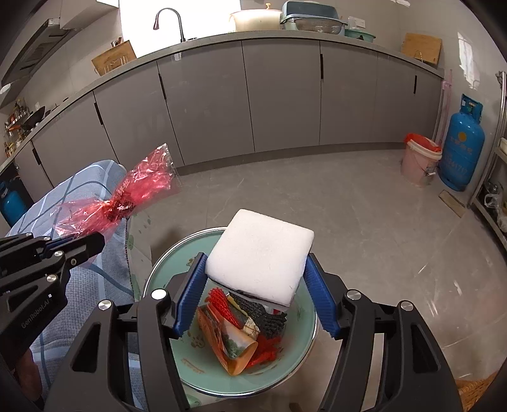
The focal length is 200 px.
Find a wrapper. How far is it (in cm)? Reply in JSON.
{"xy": [126, 196], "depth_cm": 12.7}
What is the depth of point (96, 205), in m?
0.12
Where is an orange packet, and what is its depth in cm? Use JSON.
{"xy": [228, 342], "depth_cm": 23.3}
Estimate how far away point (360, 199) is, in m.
0.86
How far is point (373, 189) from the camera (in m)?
0.90
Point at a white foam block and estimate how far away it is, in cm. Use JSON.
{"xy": [261, 259], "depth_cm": 11.2}
